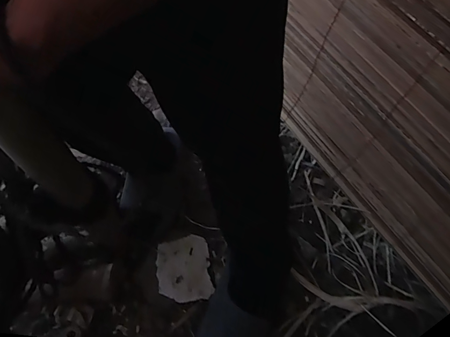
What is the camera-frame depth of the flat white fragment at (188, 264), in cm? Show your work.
Edge pixels: (187, 236), (186, 302)
True size parallel to the image plane ~ 14.0 cm
Size in pixels = sqrt((187 - 186)**2 + (302 - 236)**2) = 66 px
Focal length ~ 400 px
Distance = focal length * true size / size in pixels = 400 * 14.0 / 66 = 84.8 cm
